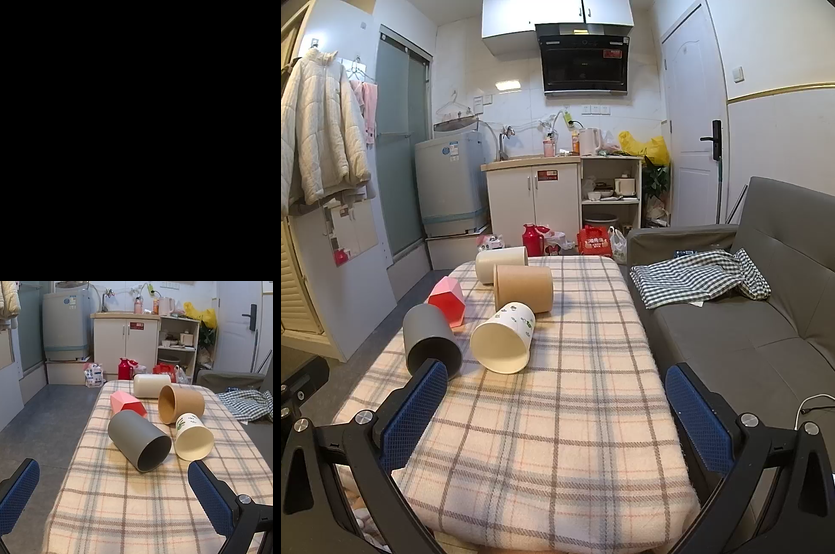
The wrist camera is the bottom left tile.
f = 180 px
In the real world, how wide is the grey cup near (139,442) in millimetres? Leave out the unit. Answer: 69
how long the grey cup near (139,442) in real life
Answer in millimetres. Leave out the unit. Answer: 119
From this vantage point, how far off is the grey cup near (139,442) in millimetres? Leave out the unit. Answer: 262
